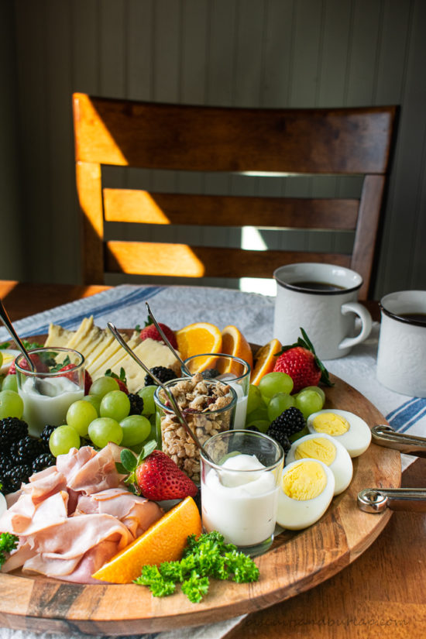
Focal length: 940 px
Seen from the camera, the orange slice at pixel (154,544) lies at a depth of 0.637 m.
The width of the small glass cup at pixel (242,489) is 0.053 m.
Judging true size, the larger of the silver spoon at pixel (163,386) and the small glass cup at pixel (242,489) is the silver spoon.
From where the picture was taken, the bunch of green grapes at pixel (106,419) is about 0.765 m away.
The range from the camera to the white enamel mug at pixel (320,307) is 0.986 m.
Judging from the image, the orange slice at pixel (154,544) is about 0.080 m long.
